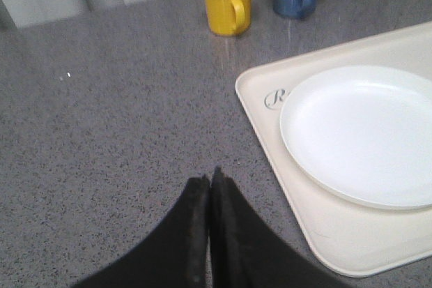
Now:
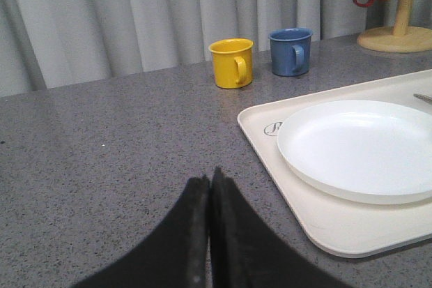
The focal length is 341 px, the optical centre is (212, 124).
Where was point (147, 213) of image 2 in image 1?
[143, 212]
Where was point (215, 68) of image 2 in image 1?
[208, 9]
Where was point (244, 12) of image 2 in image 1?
out of view
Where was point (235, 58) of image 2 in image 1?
[231, 1]
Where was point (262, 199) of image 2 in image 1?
[263, 195]
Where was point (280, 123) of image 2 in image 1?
[282, 91]
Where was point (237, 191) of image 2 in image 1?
on the gripper
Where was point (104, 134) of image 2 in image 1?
[88, 100]
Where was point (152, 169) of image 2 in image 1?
[145, 152]
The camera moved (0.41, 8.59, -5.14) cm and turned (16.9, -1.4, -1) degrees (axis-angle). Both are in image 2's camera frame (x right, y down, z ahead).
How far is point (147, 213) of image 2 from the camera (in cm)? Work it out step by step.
In image 1: (143, 212)
Lens distortion: small
With the camera's turn undone = (143, 212) rotated by (-16.9, 1.4, 1) degrees = (140, 330)
Disparity in y = 330 - 213 = 117 px
Pixels from centre = 330 - 124 = 206 px
Depth = (focal length * move down - pixels from centre * move ahead) / disparity = (341 * 8.59 - 206 * (-5.14)) / 117 = (2929.19 - (-1058.84)) / 117 = 3988.03 / 117 = 34.1 cm
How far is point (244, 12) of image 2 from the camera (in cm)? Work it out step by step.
In image 1: out of view, so can't triangulate
Estimated depth: about 74.3 cm
